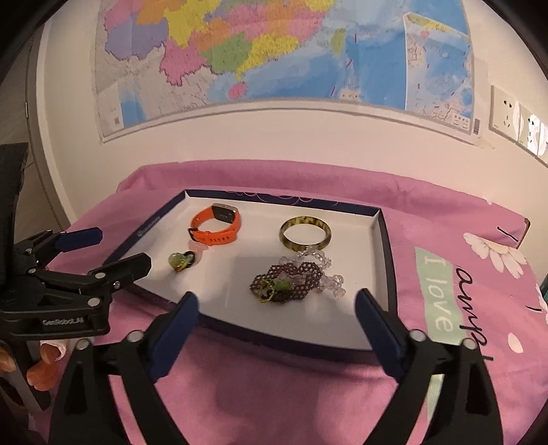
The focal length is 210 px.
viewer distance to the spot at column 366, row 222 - 10.1 inches.
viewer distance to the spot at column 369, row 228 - 10.2 inches.
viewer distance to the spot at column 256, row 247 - 9.5 inches.
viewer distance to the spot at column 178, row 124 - 14.3 inches.
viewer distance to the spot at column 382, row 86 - 8.9 inches.
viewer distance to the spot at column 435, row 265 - 7.4 inches.
